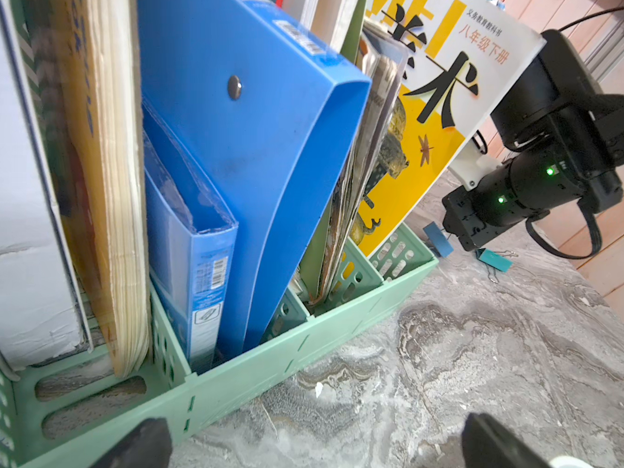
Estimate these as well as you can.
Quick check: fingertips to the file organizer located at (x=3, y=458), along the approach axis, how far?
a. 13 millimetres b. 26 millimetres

b

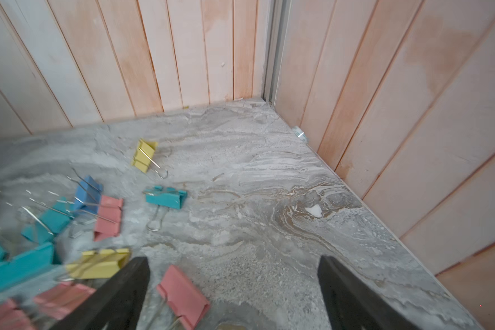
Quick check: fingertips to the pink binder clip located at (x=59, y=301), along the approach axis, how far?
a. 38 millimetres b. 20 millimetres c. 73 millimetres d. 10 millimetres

a

